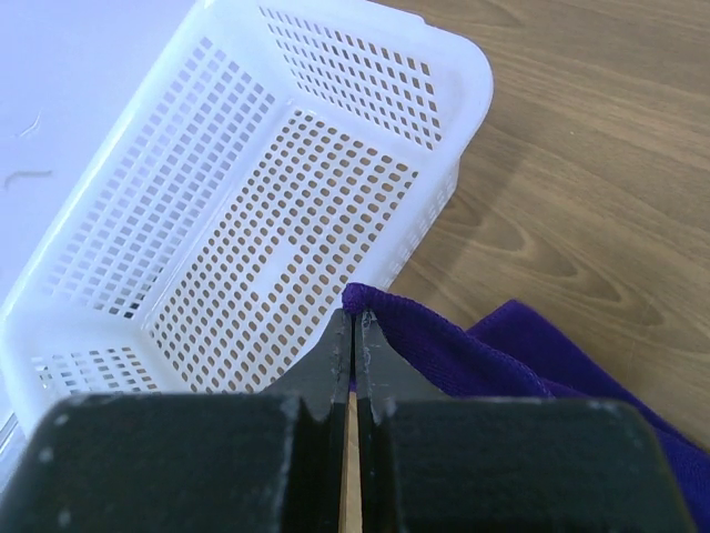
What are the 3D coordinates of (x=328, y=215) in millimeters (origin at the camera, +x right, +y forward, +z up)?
(-22, 346, 40)

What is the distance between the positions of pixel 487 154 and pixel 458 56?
10.6cm

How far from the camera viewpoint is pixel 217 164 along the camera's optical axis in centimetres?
38.8

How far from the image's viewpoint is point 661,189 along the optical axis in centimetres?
25.4

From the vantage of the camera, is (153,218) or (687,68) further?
(153,218)

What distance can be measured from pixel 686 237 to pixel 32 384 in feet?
1.44

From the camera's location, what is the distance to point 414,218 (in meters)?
0.21

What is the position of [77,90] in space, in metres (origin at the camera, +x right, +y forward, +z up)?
(-0.223, 0.342, 0.140)

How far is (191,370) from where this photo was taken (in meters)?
0.37

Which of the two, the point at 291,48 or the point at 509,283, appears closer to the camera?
the point at 509,283

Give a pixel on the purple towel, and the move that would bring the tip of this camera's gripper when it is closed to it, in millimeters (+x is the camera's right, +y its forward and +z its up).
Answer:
(477, 350), offset (63, 67, -24)

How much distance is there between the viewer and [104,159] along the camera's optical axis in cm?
32.9

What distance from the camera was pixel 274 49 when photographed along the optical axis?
1.151 ft

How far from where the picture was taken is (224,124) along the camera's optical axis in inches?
14.81

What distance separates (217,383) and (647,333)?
0.31 metres

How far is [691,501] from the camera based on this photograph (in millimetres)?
207

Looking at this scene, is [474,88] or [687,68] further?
[687,68]

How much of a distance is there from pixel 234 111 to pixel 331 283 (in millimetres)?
178
